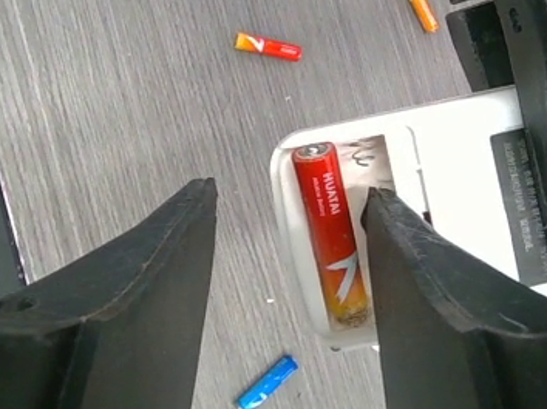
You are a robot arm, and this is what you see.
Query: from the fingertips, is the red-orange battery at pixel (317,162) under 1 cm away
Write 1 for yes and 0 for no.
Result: 0
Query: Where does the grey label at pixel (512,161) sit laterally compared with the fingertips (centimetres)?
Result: For the grey label at pixel (512,161): 5.0 cm to the right.
